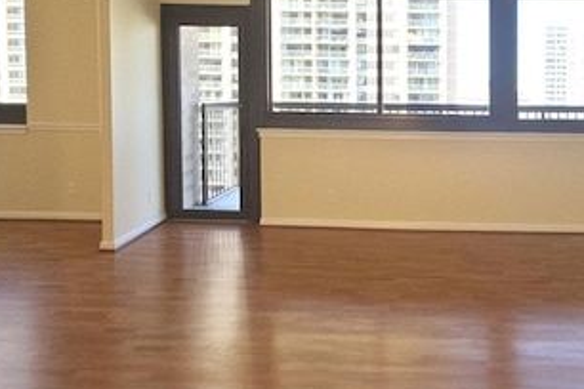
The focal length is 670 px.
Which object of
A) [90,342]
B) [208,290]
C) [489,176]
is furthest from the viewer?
[489,176]

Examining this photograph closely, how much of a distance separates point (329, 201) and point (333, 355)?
3.25 metres

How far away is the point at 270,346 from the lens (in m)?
3.85

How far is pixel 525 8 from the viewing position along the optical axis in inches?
247

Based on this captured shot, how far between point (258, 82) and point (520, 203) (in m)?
2.89

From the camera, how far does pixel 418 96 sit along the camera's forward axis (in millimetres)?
6668

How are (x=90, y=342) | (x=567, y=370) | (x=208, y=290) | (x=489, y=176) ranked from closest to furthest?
(x=567, y=370)
(x=90, y=342)
(x=208, y=290)
(x=489, y=176)

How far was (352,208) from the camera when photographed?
6.79 metres

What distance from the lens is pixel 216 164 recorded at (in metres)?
7.51

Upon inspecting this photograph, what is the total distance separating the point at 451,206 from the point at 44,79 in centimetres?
434

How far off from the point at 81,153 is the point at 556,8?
5054 millimetres

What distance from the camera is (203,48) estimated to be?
7238mm

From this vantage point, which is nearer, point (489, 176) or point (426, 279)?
point (426, 279)

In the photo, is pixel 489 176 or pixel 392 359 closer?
pixel 392 359

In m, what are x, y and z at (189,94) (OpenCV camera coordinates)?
(-1.04, -1.06, 7.27)

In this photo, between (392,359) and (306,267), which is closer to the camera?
(392,359)

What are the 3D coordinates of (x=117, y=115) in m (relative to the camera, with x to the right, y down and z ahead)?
(-1.47, -0.70, 6.09)

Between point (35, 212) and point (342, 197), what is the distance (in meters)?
3.23

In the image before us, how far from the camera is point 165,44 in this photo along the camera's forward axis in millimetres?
7048

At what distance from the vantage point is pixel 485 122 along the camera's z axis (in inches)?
255

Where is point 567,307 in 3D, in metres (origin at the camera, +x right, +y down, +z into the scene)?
(1.80, 0.75, 4.22)

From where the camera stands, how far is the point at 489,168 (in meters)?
6.42

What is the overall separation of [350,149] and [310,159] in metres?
0.42
